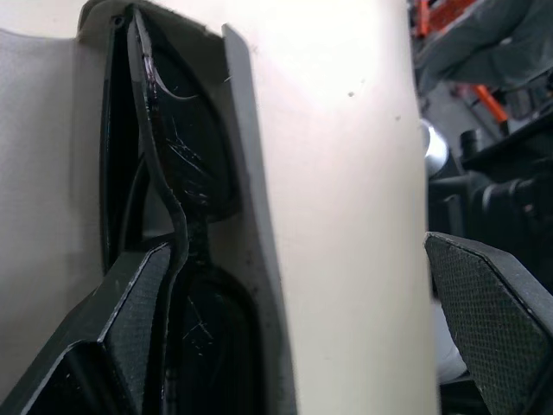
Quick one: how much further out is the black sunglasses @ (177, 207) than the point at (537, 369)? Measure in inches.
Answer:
1.3 in
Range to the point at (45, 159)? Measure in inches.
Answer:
3.9 in
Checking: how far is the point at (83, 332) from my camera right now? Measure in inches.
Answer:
2.4 in
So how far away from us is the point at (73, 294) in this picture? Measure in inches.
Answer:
3.7 in
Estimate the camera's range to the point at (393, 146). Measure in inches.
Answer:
8.4 in
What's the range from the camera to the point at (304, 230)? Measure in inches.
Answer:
5.9 in
